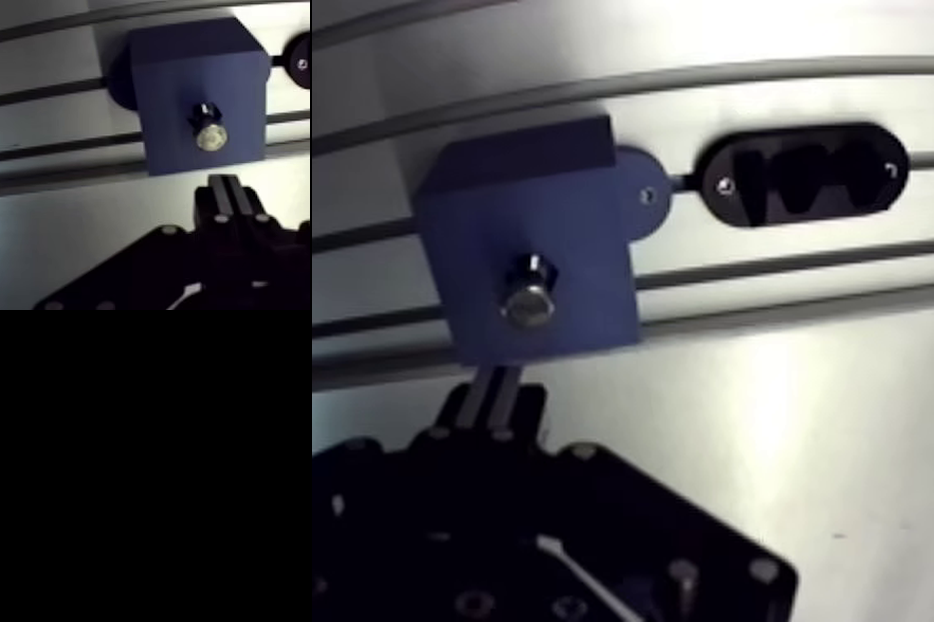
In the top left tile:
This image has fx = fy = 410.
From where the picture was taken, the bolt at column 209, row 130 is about 0.213 meters away.
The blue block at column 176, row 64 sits 0.214 meters from the camera.
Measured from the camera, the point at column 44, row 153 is 0.325 meters away.
